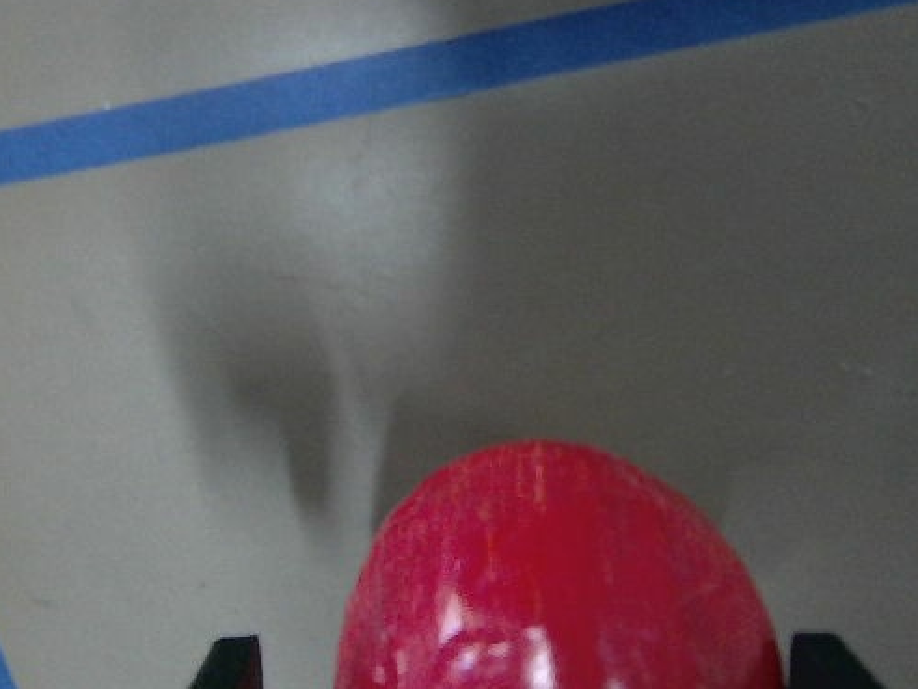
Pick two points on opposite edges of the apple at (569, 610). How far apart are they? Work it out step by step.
Real span ≈ 7.4 cm
Endpoints: (347, 610), (766, 610)
Apparent span = 766 - 347 = 419 px
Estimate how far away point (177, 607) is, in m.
0.19
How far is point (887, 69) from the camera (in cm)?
15.4
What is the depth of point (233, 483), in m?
0.18
